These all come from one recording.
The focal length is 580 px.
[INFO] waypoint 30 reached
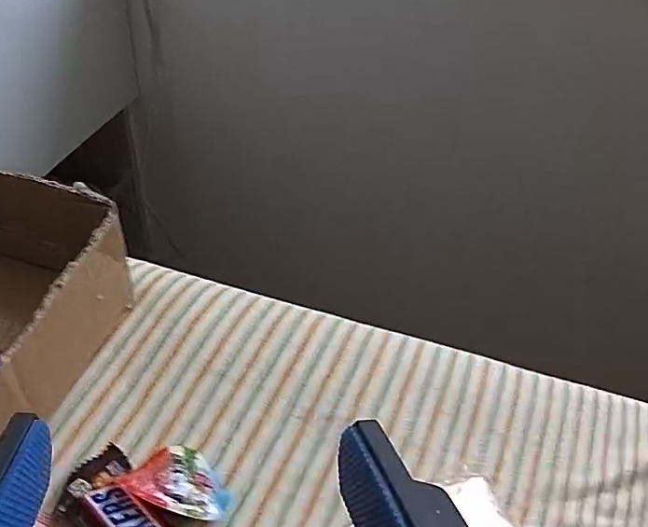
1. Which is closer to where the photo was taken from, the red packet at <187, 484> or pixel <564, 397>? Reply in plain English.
It looks like the red packet at <187, 484> is nearer.
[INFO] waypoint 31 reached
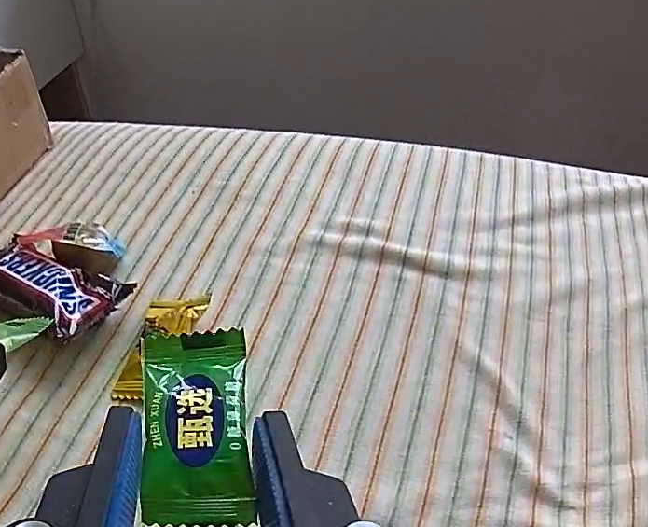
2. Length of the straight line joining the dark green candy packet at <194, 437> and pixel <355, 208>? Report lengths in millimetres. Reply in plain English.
Just about 171 mm.
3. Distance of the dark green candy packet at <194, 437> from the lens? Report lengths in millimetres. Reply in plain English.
Approximately 115 mm.
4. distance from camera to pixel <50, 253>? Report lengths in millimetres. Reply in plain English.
It's about 226 mm away.
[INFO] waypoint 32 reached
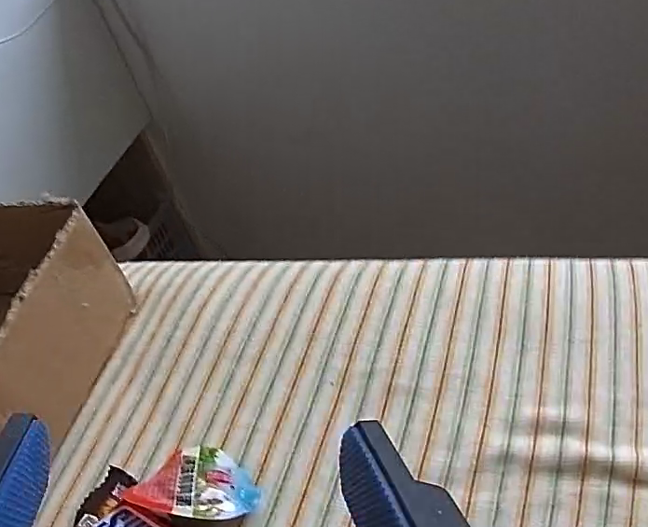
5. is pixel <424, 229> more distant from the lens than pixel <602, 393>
Yes
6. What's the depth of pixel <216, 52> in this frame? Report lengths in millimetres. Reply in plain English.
It's roughly 655 mm from the lens.
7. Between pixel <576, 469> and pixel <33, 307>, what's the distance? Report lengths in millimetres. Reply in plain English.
Around 204 mm, point to point.
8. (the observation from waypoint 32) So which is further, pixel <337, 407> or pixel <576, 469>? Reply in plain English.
Pixel <337, 407> is deeper.
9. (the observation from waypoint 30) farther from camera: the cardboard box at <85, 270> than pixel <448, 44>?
No
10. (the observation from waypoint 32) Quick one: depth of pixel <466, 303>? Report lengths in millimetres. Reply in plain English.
Approximately 229 mm.
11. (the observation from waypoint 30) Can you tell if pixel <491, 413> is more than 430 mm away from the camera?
No
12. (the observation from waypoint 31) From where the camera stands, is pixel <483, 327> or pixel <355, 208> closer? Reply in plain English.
Pixel <483, 327> is closer.
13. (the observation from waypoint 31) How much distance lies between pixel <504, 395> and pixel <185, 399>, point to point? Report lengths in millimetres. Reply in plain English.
Straight line: 122 mm.
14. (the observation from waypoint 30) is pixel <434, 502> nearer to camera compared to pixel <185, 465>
Yes
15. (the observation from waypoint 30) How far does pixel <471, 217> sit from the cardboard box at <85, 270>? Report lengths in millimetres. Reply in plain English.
It comes to 556 mm.
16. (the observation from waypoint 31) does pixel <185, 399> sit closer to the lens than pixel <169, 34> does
Yes
